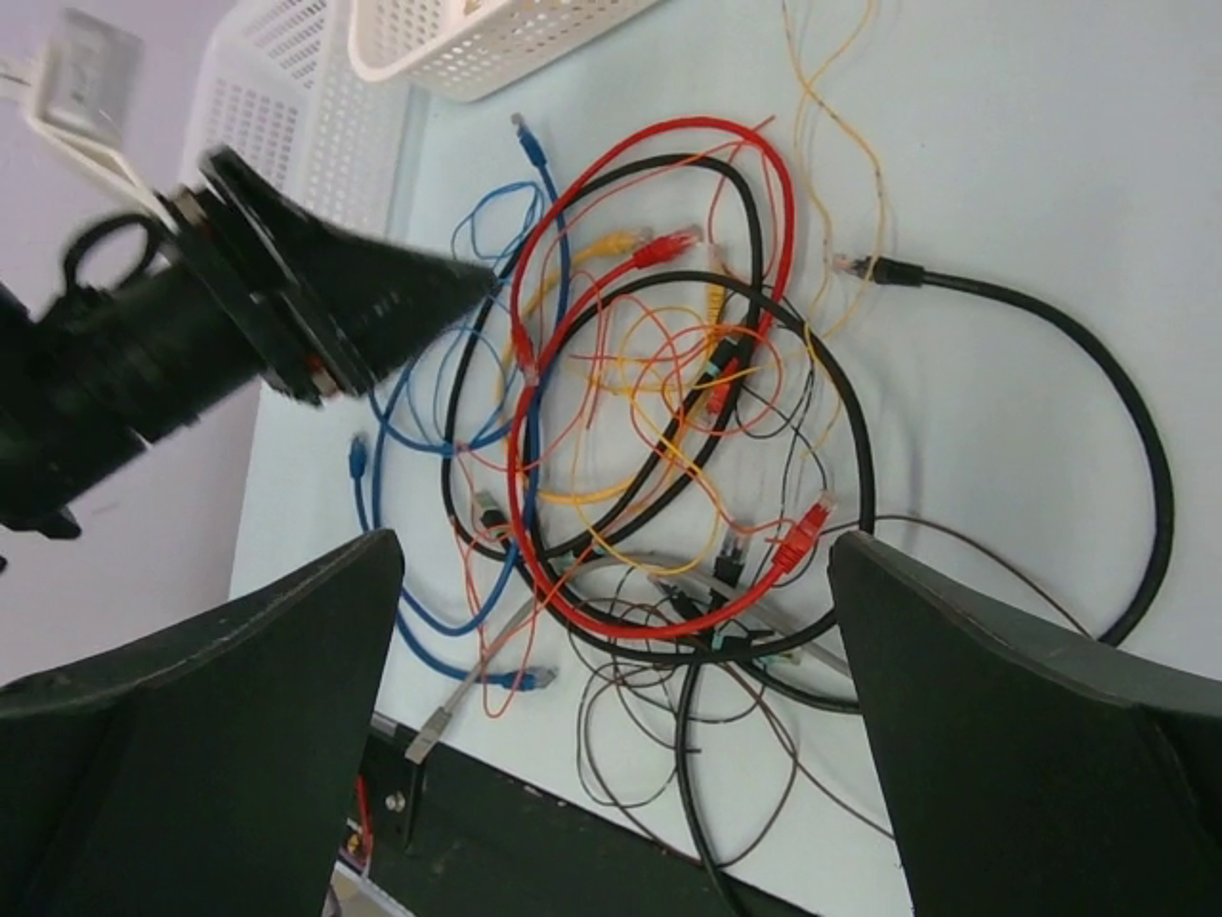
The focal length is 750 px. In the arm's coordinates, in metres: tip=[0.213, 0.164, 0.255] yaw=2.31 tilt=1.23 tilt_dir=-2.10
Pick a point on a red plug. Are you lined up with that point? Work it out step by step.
Red plug: pixel (799, 543)
Going straight down, the gripper lands at: (972, 594)
Offset right in the picture ~ -0.065 m
Offset up in the picture ~ 0.025 m
Picture right, in the arm's axes = (cos(yaw), sin(yaw)) = (cos(2.31), sin(2.31)) = (-0.674, 0.739)
Picture up, in the arm's axes = (-sin(yaw), cos(yaw)) = (-0.739, -0.674)
Move = offset right * picture right + offset up * picture up = -0.065 * (-0.674, 0.739) + 0.025 * (-0.739, -0.674) = (0.025, -0.065) m
New position = tip + move = (0.213, 0.164) + (0.025, -0.065) = (0.238, 0.099) m
Distance to move = sqrt(0.025**2 + (-0.065)**2) = 0.070 m
Lined up (within 0.02 m)? 0.070 >= 0.02, so no
